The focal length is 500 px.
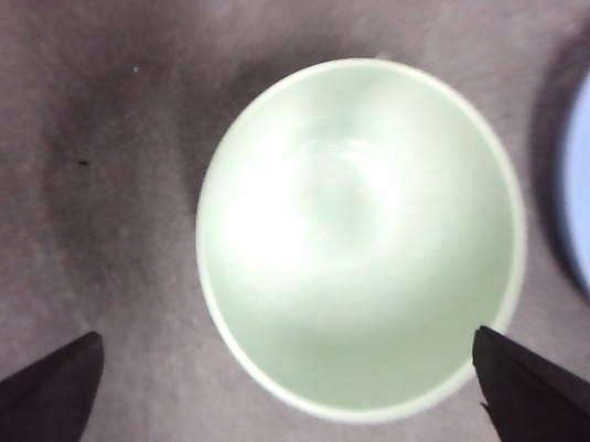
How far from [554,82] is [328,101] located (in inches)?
6.09

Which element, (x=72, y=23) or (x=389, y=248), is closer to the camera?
(x=72, y=23)

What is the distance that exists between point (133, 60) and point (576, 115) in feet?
0.74

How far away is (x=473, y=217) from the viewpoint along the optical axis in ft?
0.75

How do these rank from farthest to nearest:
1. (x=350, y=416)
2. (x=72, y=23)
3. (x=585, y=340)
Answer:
(x=585, y=340)
(x=72, y=23)
(x=350, y=416)

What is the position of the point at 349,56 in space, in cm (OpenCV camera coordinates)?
(2.7, -8.2, 25.2)

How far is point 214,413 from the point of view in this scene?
0.23 metres

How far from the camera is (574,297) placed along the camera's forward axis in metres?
0.29

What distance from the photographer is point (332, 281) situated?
241 millimetres

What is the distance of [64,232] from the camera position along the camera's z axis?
0.699ft

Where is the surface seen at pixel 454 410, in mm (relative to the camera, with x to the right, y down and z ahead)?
(85, 101, 268)

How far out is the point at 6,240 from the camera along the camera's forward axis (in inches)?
8.13

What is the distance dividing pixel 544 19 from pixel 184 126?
0.21 metres

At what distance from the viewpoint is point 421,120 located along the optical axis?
220mm

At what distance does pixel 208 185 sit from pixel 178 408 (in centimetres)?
11.1

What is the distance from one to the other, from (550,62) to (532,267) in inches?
4.58

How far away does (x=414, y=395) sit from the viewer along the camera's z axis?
0.667ft

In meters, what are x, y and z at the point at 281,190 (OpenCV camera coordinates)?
(-0.006, -0.015, 0.243)

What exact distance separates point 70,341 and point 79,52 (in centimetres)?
12.4

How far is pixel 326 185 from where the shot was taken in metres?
0.25

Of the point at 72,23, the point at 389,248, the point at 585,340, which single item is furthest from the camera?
the point at 585,340

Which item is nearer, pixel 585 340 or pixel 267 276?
pixel 267 276
